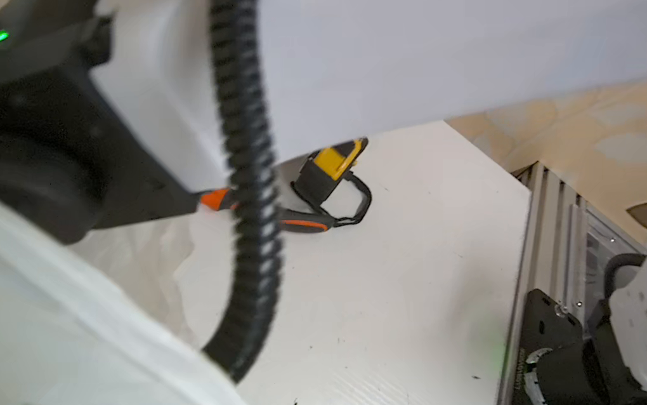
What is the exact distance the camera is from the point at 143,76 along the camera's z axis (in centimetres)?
8.9

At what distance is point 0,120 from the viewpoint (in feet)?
0.319

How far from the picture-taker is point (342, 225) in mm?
407

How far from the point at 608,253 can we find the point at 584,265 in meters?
0.062

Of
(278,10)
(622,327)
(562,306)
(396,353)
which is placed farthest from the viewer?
(562,306)

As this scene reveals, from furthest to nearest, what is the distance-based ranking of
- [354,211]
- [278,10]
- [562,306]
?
[562,306] > [354,211] > [278,10]

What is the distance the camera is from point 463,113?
0.101 meters

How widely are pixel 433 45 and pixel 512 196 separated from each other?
518 mm

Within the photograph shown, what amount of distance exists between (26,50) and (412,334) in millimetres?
358

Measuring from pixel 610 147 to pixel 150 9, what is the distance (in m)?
0.648

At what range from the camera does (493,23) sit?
0.084 m

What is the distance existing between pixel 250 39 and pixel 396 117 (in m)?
0.039

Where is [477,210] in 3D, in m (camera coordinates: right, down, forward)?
(0.179, 0.010, 0.512)

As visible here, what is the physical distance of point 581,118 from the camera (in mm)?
576

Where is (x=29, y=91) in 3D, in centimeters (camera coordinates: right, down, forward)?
(-6.5, -2.3, 9.0)

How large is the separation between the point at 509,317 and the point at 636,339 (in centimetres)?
16.7

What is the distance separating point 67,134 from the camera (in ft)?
0.329

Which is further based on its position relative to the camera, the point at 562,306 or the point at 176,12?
the point at 562,306

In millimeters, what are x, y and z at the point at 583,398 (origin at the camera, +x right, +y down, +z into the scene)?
(215, 153, 362)

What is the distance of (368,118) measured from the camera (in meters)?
0.102

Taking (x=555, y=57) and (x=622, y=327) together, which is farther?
(x=622, y=327)

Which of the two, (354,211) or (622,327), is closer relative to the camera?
(622,327)

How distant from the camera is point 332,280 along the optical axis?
0.374 m
